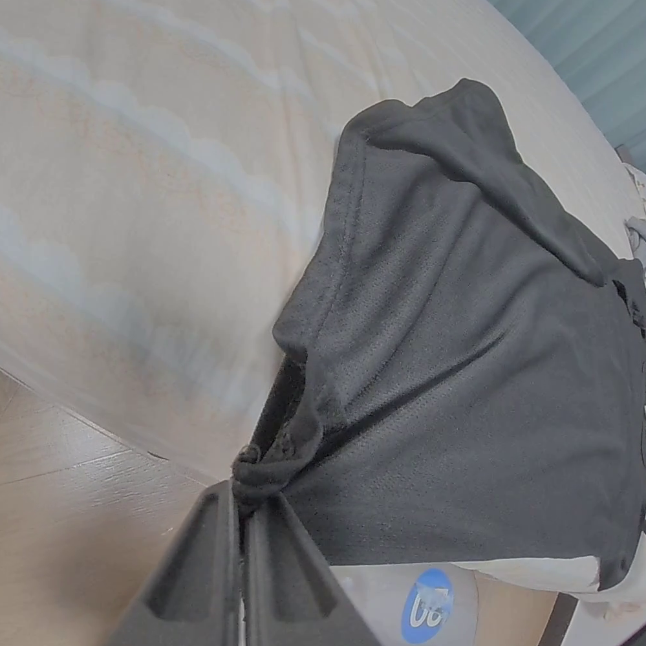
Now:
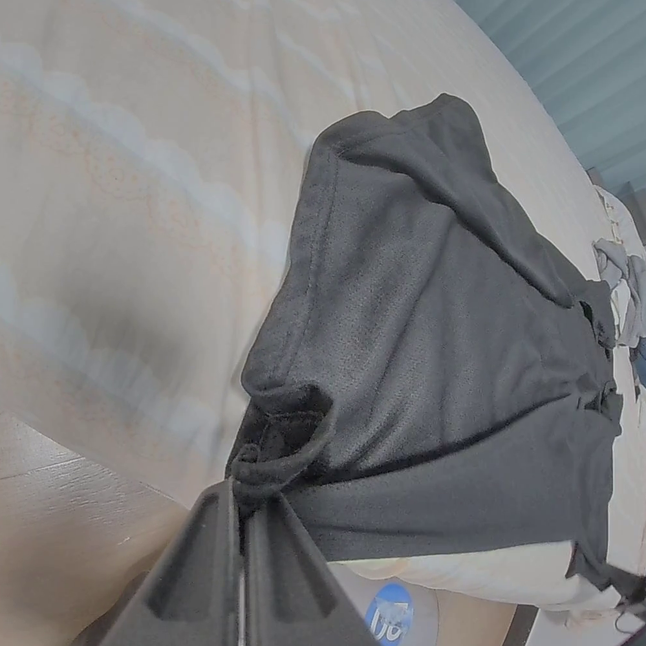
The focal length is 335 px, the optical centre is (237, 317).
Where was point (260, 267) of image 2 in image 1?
[302, 249]
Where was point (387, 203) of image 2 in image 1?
[413, 183]
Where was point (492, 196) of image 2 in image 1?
[518, 176]
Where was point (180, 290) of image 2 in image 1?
[232, 272]
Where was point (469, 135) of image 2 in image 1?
[492, 117]
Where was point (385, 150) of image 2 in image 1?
[410, 135]
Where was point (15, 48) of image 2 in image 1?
[61, 60]
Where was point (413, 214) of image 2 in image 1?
[439, 192]
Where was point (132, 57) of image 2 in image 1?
[170, 64]
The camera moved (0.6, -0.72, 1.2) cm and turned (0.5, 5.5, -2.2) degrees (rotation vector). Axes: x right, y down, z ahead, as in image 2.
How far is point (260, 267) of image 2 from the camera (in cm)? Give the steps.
Same point in image 1: (302, 249)
Lens distortion: small
With the camera's turn undone = (302, 249) rotated by (-0.5, -5.5, 2.2) degrees = (272, 255)
Parallax in x = 272 - 260 = 12 px
Pixels from centre = 272 - 237 = 35 px
Depth = (focal length * move right - pixels from centre * move ahead) / parallax = (335 * 0.6 - 35 * 1.2) / 12 = (201 - 42) / 12 = 159 / 12 = 13.2 cm
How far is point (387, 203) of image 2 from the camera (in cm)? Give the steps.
Same point in image 1: (413, 183)
Lens distortion: too large to triangulate
Depth by eye ≈ 16.5 cm
